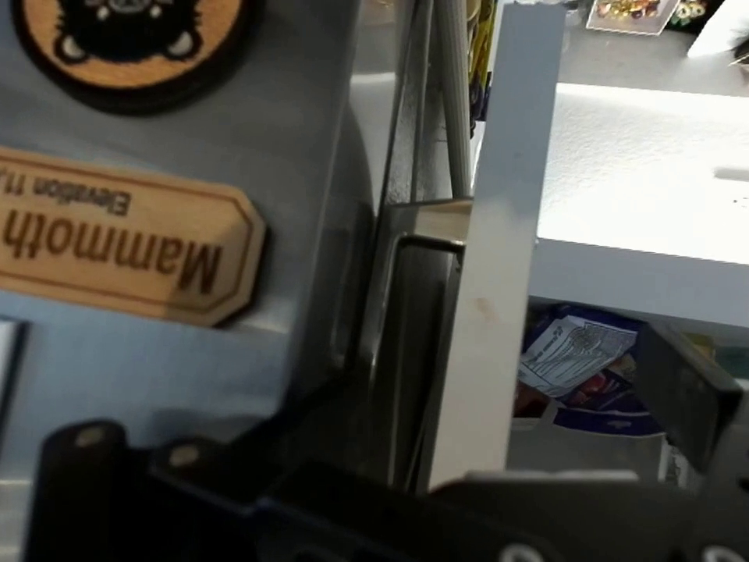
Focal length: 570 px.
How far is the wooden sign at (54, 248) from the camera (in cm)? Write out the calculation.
Real span ≈ 3.0 cm
Opposite edges: (46, 297), (70, 162)
Span in pixels = √((70 − 46)² + (297 − 162)²) = 137 px
Depth = focal length × real span / span in pixels = 570 × 3.0 / 137 = 12.5 cm
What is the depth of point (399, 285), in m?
0.19
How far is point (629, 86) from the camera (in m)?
0.87
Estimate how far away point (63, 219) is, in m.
0.12
